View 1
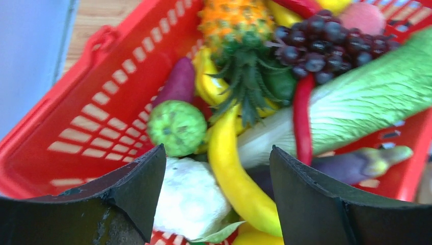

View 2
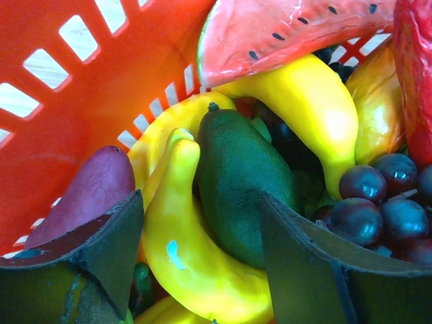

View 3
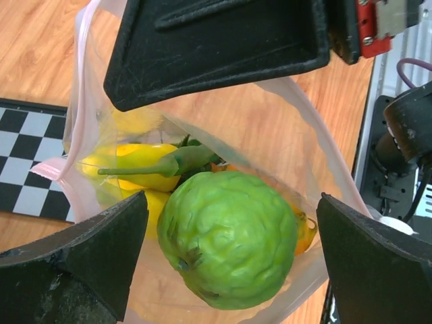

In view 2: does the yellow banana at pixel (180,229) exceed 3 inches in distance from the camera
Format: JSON {"value": true}
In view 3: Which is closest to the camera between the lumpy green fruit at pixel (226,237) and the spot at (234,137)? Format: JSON {"value": "lumpy green fruit at pixel (226,237)"}
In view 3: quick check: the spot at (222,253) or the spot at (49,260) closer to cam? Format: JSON {"value": "spot at (49,260)"}
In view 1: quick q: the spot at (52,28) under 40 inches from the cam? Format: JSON {"value": true}
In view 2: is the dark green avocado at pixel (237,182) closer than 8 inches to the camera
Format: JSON {"value": true}
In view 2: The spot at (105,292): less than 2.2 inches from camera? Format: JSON {"value": false}
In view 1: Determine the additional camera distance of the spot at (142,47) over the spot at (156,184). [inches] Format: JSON {"value_in": 4.8}
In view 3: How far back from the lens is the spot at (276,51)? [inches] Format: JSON {"value_in": 3.6}
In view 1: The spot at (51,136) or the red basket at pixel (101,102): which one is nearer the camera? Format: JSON {"value": "spot at (51,136)"}
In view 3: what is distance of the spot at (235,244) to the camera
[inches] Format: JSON {"value_in": 5.1}
